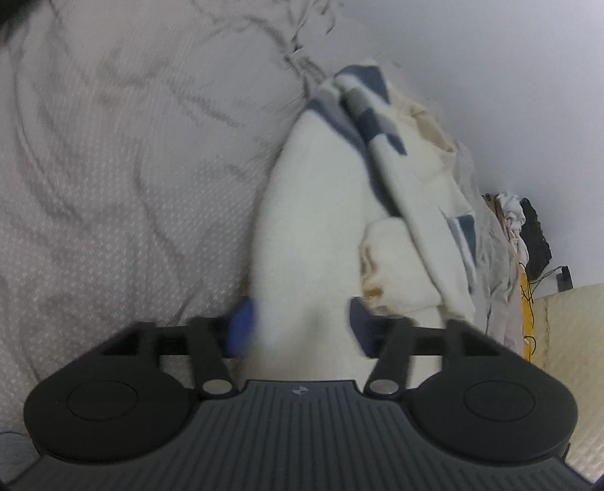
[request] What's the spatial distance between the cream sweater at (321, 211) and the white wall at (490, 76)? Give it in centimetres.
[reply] 126.9 centimetres
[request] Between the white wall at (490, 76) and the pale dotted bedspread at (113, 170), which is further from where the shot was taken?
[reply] the white wall
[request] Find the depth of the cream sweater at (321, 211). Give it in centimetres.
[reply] 27.5 centimetres
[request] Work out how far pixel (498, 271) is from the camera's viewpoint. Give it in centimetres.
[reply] 74.2 centimetres
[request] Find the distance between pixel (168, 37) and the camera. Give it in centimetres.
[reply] 25.3 centimetres
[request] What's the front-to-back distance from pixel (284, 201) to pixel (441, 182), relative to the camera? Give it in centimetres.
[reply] 34.4 centimetres
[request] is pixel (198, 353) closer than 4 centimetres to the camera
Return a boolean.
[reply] false
